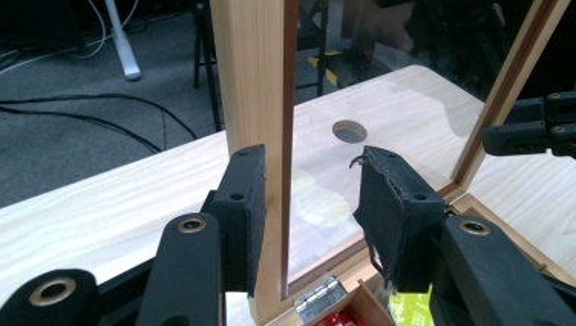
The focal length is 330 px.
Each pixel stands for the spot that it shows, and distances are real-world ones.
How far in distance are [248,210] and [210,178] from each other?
13.08 inches

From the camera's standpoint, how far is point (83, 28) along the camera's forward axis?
5.586 ft

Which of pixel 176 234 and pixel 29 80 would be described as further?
pixel 29 80

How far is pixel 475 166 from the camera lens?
11.50 inches

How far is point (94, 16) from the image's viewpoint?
1.679 m

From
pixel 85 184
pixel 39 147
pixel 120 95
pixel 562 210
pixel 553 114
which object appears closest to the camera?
pixel 553 114

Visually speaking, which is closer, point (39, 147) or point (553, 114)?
point (553, 114)

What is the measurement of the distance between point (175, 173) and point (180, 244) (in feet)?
1.158

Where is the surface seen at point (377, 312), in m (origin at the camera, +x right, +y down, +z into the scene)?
(0.064, 0.107, 0.238)

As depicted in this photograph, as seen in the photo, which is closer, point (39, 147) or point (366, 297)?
point (366, 297)

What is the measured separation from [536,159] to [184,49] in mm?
1716

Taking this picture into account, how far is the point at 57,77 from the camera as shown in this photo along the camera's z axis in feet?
4.981

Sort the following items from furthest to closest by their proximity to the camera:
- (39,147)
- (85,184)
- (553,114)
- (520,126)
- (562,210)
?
1. (39,147)
2. (562,210)
3. (85,184)
4. (553,114)
5. (520,126)

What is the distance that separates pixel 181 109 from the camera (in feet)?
4.732

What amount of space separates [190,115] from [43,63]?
0.830m

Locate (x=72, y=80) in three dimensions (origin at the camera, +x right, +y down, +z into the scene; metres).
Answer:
(-0.996, -0.383, 1.517)

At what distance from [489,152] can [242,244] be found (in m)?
0.238

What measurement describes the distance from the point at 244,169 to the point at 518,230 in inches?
16.08

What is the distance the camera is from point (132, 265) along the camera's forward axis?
0.317 m

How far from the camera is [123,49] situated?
5.451 ft

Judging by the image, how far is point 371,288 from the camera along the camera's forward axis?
0.261 metres

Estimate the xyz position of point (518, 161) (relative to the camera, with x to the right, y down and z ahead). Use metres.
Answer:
(0.319, -0.002, 0.459)

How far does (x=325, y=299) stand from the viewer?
0.778 feet
